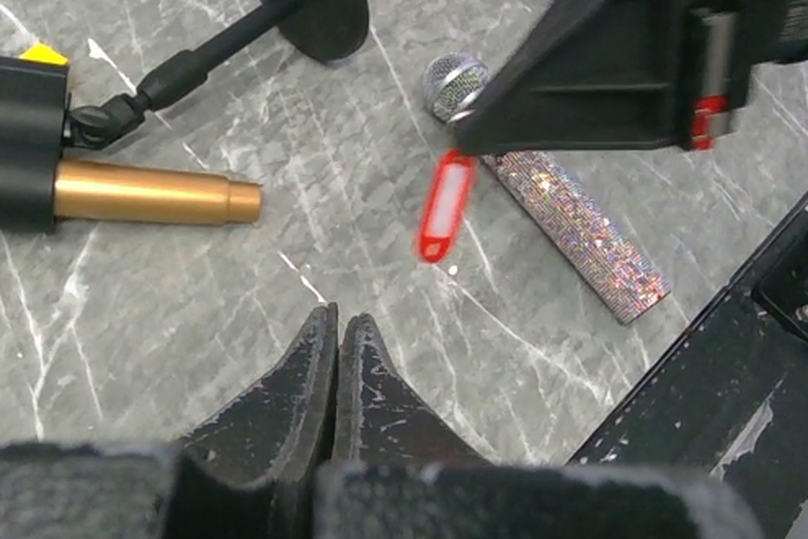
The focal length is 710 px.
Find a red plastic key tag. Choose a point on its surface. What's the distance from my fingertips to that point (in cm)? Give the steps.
Where the fingertips would meet: pixel (347, 324), depth: about 14.9 cm
Red plastic key tag: pixel (452, 180), depth: about 28.5 cm
Ahead = object depth - fingertip depth = 28.5 - 14.9 = 13.6 cm
Right of the fingertips: about 3.7 cm
Down from the fingertips: about -4.2 cm
Distance = sqrt(ahead^2 + right^2 + down^2) = sqrt(13.6^2 + 3.7^2 + (-4.2)^2) = 14.7 cm
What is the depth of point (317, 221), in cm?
46.7
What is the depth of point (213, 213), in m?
0.43
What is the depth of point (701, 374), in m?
0.47
